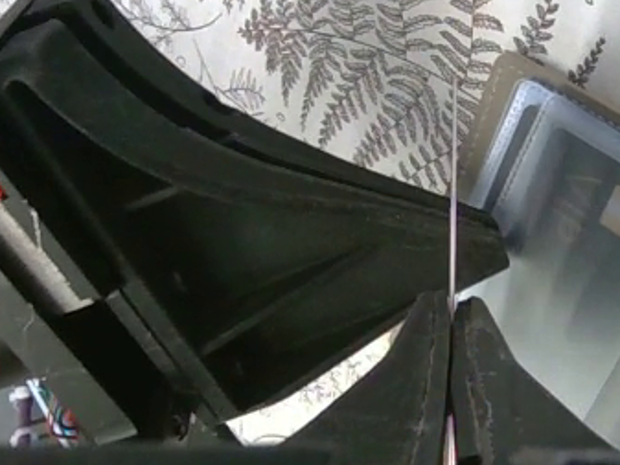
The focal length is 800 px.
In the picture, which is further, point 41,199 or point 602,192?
point 602,192

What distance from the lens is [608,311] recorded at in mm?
192

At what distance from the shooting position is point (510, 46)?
8.41 inches

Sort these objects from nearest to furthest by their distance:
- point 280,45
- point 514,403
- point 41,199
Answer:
point 514,403 < point 41,199 < point 280,45

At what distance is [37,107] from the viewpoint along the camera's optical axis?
16.3 centimetres

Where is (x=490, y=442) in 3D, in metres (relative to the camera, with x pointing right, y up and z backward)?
(0.018, -0.021, -0.078)

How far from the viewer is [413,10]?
0.788 ft

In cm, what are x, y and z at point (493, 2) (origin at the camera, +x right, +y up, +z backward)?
(5.2, 6.5, -21.6)

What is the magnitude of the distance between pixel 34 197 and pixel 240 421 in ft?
0.657

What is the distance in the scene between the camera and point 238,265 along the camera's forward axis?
0.194 m

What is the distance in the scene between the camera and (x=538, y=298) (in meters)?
0.209

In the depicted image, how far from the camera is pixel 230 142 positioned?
0.621 feet

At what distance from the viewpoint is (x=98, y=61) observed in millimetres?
173

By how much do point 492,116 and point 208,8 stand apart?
0.154m

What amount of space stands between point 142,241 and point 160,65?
0.135 ft

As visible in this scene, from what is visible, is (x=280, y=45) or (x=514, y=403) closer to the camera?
(x=514, y=403)

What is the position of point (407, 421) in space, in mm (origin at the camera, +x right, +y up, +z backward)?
(11, -20, -85)

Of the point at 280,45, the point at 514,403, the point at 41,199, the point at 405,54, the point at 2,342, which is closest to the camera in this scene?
the point at 514,403

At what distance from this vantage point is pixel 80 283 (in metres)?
0.169

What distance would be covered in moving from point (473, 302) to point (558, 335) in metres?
0.083

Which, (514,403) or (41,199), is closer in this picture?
(514,403)

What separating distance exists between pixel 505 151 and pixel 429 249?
1.52 inches

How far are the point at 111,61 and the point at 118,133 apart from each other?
25 mm
